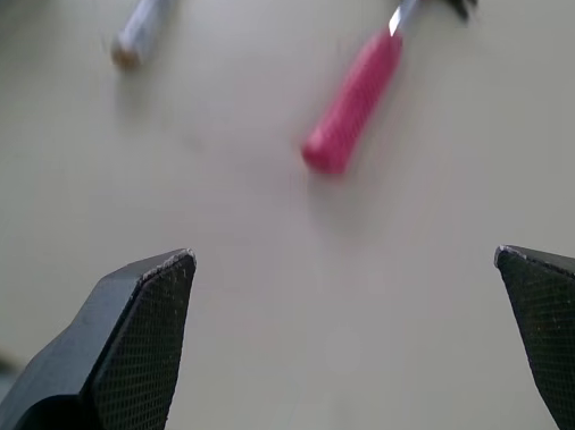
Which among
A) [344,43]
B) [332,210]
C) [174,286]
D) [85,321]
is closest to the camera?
[85,321]

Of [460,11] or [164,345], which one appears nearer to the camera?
[164,345]

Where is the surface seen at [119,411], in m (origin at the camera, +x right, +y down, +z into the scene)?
(-0.023, 0.028, 0.062)

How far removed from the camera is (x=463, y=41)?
10.26 inches

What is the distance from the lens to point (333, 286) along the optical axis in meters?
0.196

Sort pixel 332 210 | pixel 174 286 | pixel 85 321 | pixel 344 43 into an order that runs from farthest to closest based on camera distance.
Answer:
pixel 344 43 > pixel 332 210 > pixel 174 286 > pixel 85 321

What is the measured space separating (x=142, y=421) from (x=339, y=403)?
122 millimetres

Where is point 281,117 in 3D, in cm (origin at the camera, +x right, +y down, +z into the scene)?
(-0.3, -4.9, 22.9)

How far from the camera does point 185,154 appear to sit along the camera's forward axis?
0.215 meters

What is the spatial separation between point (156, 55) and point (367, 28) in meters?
0.119

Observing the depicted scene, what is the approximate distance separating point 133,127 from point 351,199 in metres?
0.110

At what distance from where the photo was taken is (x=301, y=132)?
0.744 feet

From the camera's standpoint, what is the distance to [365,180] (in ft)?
0.716

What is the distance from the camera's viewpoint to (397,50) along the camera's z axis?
0.243 metres

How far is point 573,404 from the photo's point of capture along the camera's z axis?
0.235 feet

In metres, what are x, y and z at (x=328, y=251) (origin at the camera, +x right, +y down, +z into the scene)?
(0.019, 0.017, 0.203)

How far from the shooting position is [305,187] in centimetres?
21.5

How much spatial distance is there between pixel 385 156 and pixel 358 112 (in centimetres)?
2.5

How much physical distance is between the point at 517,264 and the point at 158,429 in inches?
3.00

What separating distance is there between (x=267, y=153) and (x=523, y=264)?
0.150 metres

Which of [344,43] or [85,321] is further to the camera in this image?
[344,43]

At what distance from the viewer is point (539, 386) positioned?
0.083 m

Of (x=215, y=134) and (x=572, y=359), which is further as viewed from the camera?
(x=215, y=134)
